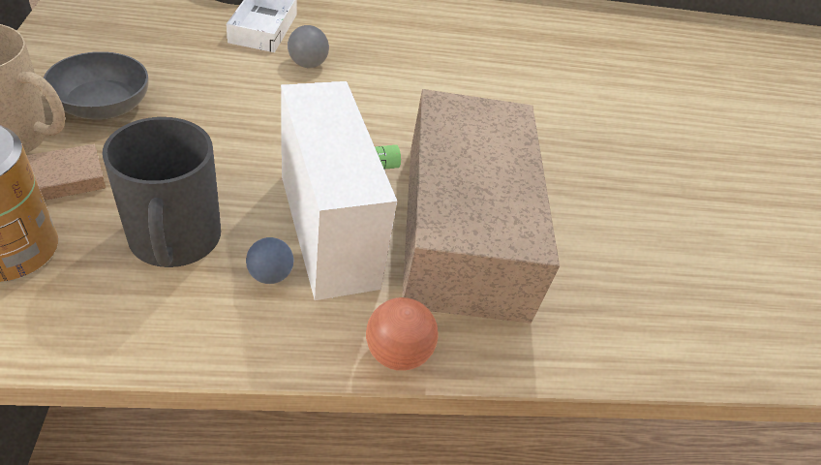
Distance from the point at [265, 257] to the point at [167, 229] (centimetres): 8 cm
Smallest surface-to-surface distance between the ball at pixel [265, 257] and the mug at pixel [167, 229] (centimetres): 4 cm
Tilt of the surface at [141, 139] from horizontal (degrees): 90°
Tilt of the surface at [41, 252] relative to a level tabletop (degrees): 90°
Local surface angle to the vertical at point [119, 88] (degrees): 90°
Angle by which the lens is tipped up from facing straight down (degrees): 44°
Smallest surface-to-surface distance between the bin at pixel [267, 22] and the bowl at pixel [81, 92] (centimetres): 13 cm
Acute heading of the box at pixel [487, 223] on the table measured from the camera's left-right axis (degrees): 88°
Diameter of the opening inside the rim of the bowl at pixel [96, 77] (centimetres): 10 cm
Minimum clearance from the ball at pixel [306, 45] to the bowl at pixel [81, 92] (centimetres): 16 cm
